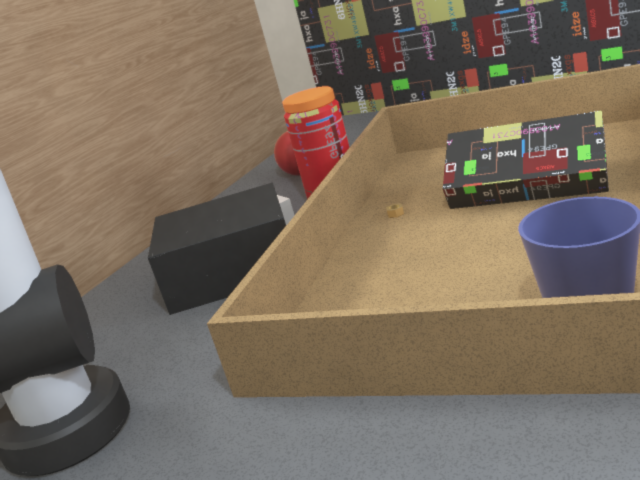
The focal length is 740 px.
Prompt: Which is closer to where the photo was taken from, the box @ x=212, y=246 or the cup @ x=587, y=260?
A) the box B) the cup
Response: B

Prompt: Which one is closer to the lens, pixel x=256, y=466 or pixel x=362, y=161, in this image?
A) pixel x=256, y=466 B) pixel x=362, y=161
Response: A

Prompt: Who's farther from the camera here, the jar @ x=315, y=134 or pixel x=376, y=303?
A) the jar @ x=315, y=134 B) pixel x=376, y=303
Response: A

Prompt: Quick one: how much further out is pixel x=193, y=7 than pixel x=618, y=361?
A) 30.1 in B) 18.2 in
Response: A

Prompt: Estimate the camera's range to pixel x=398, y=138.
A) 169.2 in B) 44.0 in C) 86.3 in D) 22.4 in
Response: B

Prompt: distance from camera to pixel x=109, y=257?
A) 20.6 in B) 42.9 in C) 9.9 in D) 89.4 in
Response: B

